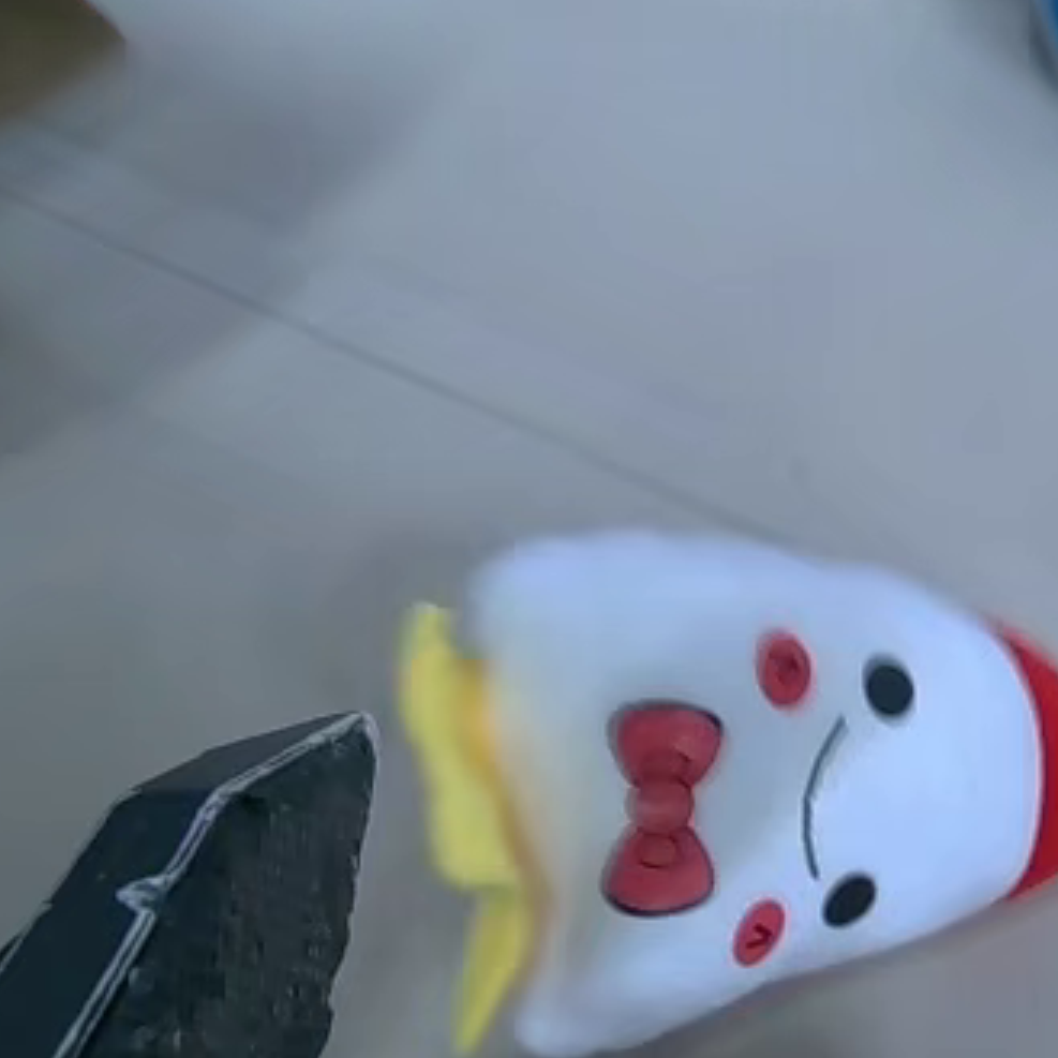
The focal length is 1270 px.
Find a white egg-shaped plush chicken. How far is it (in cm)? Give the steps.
Pixel: (766, 783)
Edge pixels: (702, 534), (807, 972)
Size in the image = √((807 − 702)² + (972 − 534)²) = 450 px
Physical size ≈ 6.1 cm
Distance from the camera = focal length × physical size ÷ size in the image = 1270 × 6.1 ÷ 450 = 17.2 cm
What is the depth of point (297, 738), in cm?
9.3
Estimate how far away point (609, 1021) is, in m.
0.157
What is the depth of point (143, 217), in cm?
25.0
